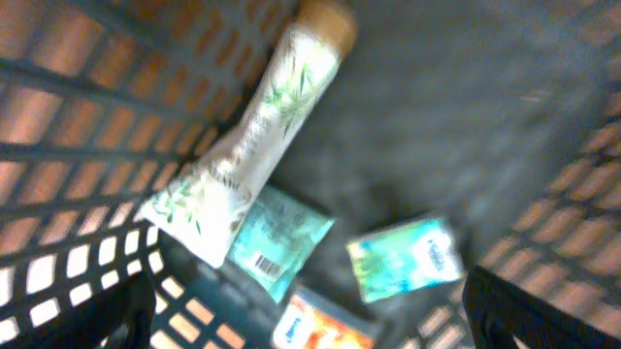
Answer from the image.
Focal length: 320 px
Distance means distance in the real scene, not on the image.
The straight-line distance between point <281, 214> and point <77, 86> is 173 millimetres.
The distance between the lens and point <281, 214> is 276 millimetres.
Of point <323, 163> and point <77, 86>, the one sitting further away is point <323, 163>.
Looking at point <162, 130> and point <528, 150>, the one further back is point <528, 150>.
Looking at point <21, 22> and point <563, 251>, what sits nearer the lens is point <21, 22>.
The distance from point <323, 163> to point <528, 150> is 167 millimetres.
